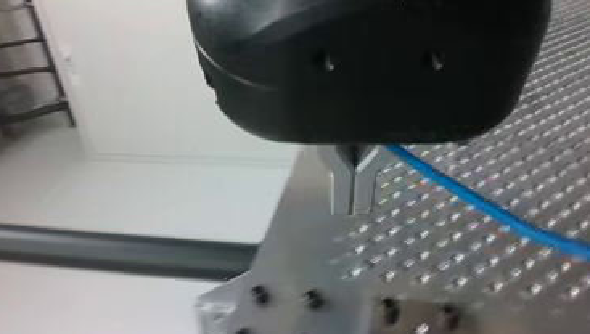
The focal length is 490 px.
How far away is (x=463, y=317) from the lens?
9.96 inches

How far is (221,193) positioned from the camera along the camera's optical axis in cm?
150.8

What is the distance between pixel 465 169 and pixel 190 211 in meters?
1.163

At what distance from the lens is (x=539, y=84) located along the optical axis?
0.485m

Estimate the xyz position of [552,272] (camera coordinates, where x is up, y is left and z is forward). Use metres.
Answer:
(-0.061, -0.148, 0.275)

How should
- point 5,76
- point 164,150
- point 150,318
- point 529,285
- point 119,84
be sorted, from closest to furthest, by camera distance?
point 529,285 < point 150,318 < point 119,84 < point 164,150 < point 5,76

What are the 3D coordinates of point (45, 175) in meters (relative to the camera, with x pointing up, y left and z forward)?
(-0.030, 0.832, 1.677)

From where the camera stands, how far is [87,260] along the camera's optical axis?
1.211ft

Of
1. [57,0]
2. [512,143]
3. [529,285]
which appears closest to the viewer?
[529,285]

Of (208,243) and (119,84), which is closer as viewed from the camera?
(208,243)

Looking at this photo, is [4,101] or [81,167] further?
[4,101]

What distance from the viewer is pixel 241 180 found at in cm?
155.8

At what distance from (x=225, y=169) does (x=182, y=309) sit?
572 mm

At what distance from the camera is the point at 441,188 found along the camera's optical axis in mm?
350

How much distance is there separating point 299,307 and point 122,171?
1.512m

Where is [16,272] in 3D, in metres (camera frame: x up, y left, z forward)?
(-0.276, 0.726, 1.306)

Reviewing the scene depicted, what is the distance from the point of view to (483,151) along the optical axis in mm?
389

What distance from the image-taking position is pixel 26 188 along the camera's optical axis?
1.622 meters

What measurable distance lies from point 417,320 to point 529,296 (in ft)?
0.221

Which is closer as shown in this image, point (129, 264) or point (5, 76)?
point (129, 264)

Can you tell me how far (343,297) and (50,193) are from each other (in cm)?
153.8

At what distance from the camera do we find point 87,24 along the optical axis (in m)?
1.478

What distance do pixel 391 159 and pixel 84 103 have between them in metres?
1.477
